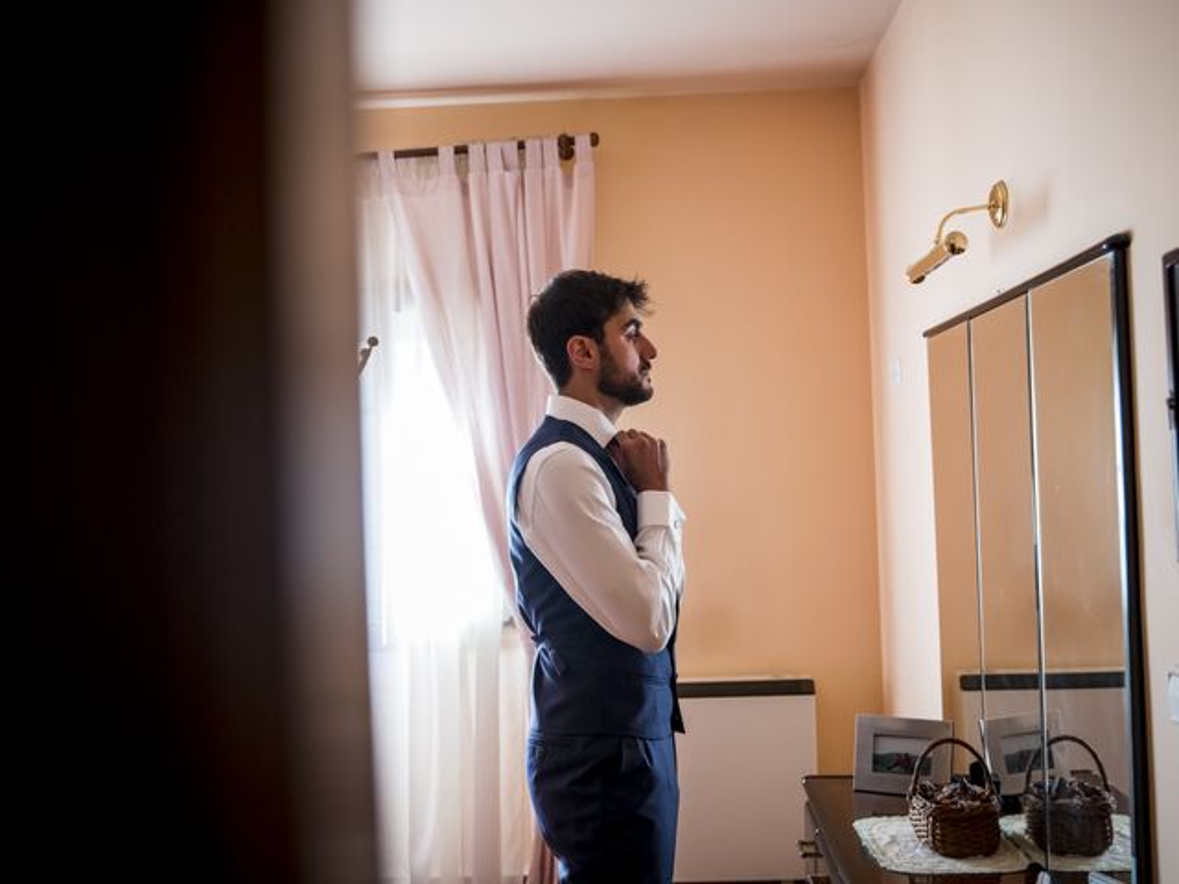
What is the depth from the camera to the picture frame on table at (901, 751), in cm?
233.8
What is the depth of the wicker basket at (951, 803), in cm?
181.5
